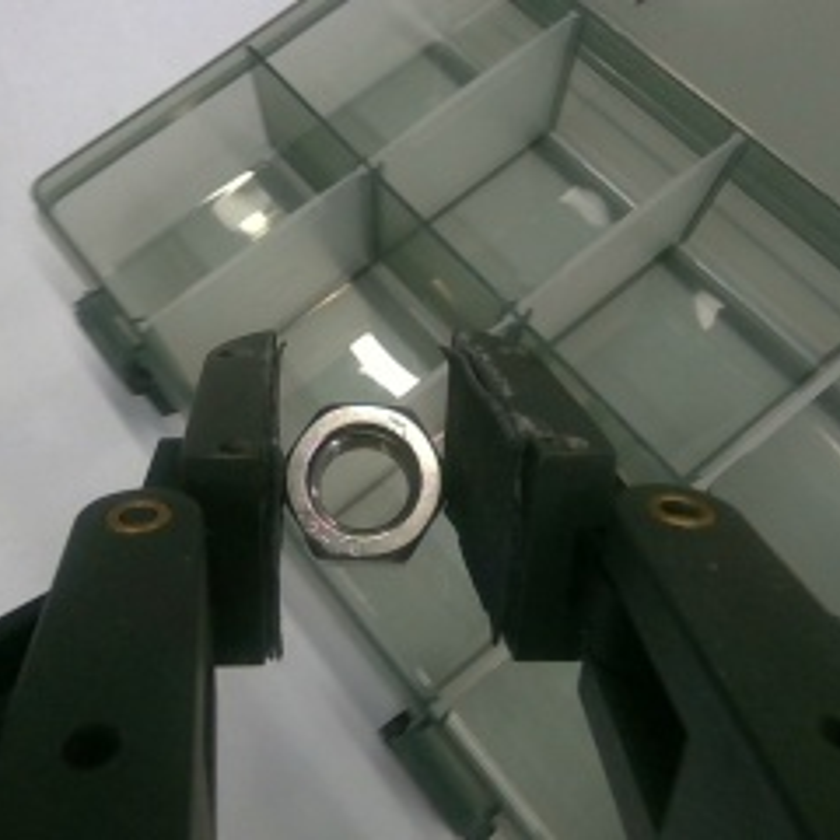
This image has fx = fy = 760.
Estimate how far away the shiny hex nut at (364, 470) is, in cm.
8.6
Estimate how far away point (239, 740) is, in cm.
17.4
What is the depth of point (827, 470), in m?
0.178
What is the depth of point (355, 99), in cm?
22.6
